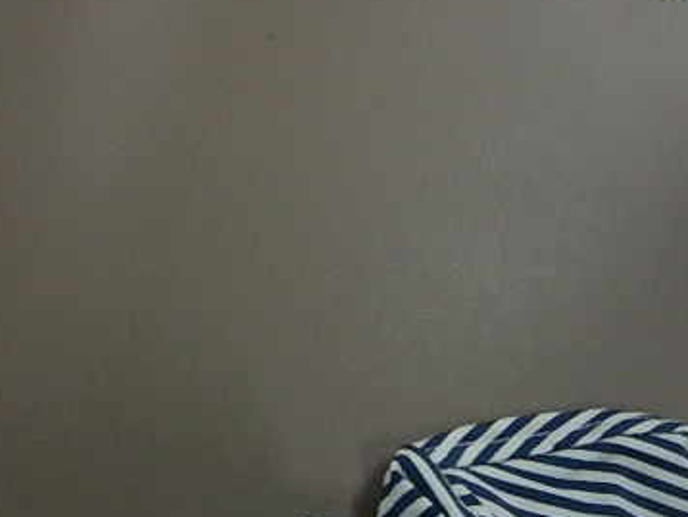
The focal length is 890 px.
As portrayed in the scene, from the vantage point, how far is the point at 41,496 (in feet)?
0.689

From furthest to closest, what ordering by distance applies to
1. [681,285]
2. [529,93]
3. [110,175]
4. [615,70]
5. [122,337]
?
[615,70], [529,93], [681,285], [110,175], [122,337]

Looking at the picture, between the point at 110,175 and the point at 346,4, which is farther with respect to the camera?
the point at 346,4

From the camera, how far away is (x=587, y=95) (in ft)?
1.124

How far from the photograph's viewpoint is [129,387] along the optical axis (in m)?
0.229

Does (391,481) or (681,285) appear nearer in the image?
(391,481)

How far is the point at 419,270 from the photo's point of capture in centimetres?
27.7

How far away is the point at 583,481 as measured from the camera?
256 mm

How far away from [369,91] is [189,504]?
0.496 ft

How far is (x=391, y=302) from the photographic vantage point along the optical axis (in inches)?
10.53

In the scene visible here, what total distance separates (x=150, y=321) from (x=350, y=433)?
61 mm

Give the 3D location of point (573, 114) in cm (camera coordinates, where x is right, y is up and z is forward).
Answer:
(8.7, 5.5, 33.5)

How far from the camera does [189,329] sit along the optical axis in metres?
0.242

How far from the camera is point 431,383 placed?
0.259 metres

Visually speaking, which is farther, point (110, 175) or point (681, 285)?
point (681, 285)

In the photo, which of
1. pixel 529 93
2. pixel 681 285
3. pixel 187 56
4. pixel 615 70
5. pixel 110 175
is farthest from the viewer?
pixel 615 70

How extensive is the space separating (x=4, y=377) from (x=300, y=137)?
0.116 metres

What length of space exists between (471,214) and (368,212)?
3.7cm

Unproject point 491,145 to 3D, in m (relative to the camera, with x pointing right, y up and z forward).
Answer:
(0.052, 0.040, 0.313)

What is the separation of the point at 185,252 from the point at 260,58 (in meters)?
0.080

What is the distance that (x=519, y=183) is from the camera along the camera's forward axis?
0.308m

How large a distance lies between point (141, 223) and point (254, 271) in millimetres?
34

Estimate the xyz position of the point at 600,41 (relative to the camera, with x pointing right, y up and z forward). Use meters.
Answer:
(0.106, 0.090, 0.362)
